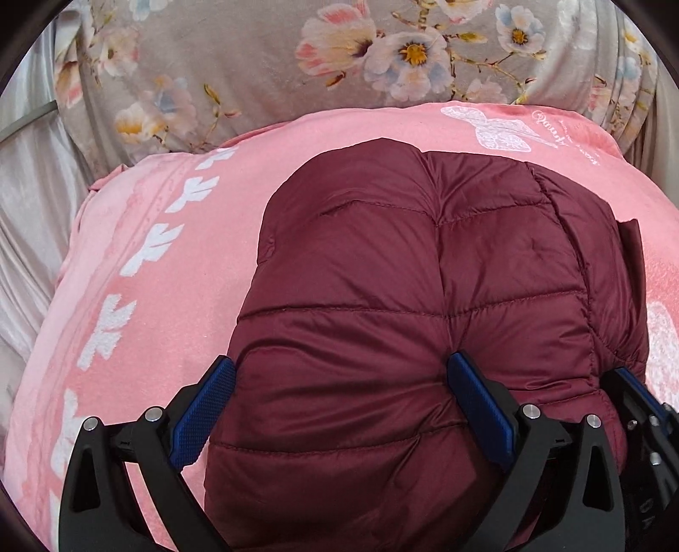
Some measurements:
Is the distance from the camera to pixel (134, 345) greater than the distance to pixel (281, 304)? Write 1 for yes and 0 for no. -> 1
Is the distance from the camera to pixel (279, 197) greater than the distance to pixel (527, 198)? Write 1 for yes and 0 for no. -> 1
Is the distance from the camera to pixel (478, 79) greater than the distance to pixel (345, 452)? Write 1 for yes and 0 for no. -> 1
please estimate depth for pixel (468, 363) -> 0.092 m, roughly.
